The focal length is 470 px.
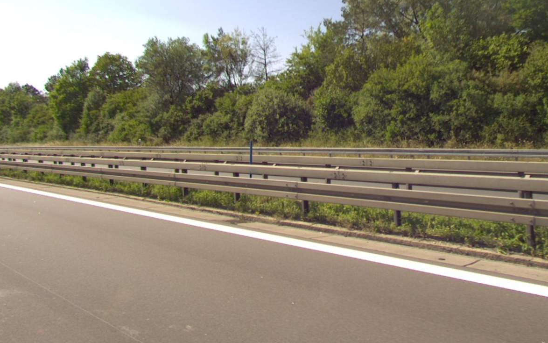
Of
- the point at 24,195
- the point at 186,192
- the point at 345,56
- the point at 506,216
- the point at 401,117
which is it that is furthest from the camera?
the point at 345,56

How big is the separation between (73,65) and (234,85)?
35454 millimetres

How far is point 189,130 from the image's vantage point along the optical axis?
45596 mm

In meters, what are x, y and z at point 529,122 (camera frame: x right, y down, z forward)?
(13.23, -2.45, 22.84)

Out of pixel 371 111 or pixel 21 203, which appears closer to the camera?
pixel 21 203

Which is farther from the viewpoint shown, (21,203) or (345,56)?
(345,56)

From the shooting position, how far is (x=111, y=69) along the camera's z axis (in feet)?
222

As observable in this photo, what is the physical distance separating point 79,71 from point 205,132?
36.7m

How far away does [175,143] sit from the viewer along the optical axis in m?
47.3

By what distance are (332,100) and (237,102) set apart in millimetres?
12377

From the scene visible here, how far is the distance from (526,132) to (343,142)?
11.8 m

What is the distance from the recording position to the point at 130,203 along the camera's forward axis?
1240 centimetres

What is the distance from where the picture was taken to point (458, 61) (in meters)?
25.5

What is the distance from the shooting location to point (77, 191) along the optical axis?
15398mm

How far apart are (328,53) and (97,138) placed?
35.6 meters

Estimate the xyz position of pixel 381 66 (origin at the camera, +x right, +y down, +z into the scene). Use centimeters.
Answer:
(770, -735, 3250)

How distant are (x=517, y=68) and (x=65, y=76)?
63.1 meters

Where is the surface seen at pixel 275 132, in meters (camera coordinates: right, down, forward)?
(0.18, -2.87, 35.11)

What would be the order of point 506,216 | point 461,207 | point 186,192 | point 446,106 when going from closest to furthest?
point 506,216, point 461,207, point 186,192, point 446,106

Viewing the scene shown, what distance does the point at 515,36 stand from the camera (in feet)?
83.0

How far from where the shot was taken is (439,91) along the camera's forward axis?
25.4 metres

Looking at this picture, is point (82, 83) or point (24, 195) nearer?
point (24, 195)

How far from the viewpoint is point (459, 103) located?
80.8ft
